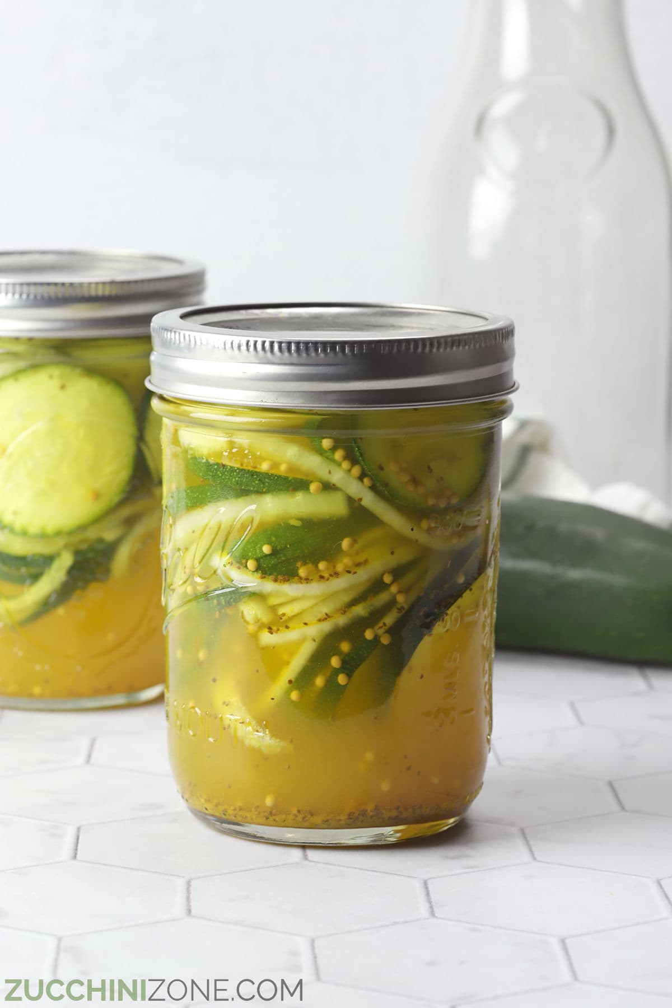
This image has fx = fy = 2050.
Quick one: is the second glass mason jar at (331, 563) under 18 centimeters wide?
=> yes
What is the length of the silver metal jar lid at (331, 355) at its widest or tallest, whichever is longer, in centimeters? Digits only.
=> 9
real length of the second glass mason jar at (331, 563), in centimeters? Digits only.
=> 14
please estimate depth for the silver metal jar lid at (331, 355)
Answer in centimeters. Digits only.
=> 49
